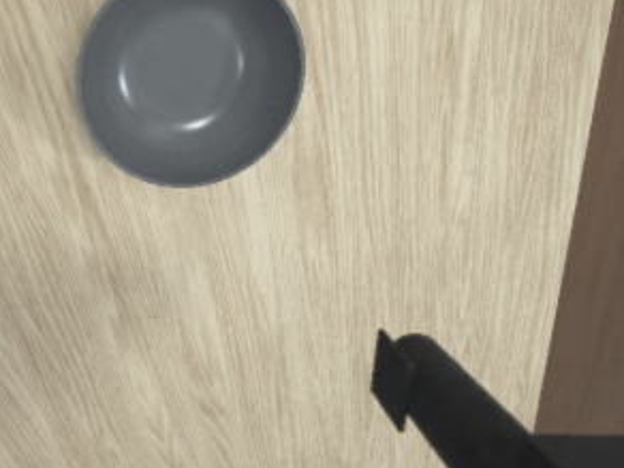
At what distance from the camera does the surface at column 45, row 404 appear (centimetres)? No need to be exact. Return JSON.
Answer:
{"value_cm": 44}
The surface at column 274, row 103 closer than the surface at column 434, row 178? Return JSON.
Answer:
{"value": true}
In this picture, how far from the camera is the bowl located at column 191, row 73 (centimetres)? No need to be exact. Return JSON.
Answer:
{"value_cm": 33}
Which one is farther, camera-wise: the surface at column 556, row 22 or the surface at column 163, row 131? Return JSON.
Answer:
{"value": "surface at column 556, row 22"}
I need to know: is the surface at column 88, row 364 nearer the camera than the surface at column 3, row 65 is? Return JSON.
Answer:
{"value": false}
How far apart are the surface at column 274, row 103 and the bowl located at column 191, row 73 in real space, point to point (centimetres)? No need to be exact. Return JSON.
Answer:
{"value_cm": 6}
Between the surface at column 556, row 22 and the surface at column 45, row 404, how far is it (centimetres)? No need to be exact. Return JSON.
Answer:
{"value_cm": 51}
